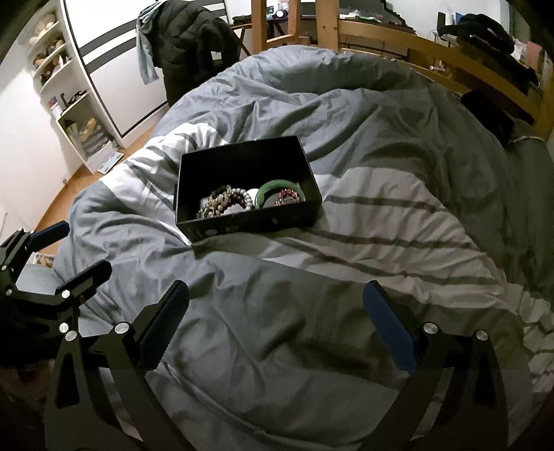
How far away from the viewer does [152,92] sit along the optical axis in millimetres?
1547

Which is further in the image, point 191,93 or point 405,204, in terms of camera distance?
point 191,93

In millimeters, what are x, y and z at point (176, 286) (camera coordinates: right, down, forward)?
(-52, 32, 99)

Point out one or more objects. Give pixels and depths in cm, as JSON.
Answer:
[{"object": "box", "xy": [242, 160], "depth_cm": 30.8}]

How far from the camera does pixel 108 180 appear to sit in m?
0.244

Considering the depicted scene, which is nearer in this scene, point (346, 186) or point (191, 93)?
point (346, 186)

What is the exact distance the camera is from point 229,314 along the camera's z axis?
21.2 cm

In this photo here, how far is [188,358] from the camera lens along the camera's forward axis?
17.3 cm

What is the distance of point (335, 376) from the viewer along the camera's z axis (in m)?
0.158

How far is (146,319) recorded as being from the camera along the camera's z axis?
0.236 feet

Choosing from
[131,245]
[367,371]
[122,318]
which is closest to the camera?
[367,371]

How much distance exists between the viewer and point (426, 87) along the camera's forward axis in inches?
13.71

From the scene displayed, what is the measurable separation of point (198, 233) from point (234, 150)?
0.130 metres

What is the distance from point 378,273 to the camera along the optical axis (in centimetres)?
24.9

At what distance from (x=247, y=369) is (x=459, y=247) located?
27.2 centimetres

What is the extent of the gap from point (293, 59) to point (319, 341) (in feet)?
1.903

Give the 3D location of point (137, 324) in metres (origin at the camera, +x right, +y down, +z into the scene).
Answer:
(-0.058, 0.041, 0.068)

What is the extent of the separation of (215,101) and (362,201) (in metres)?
0.392
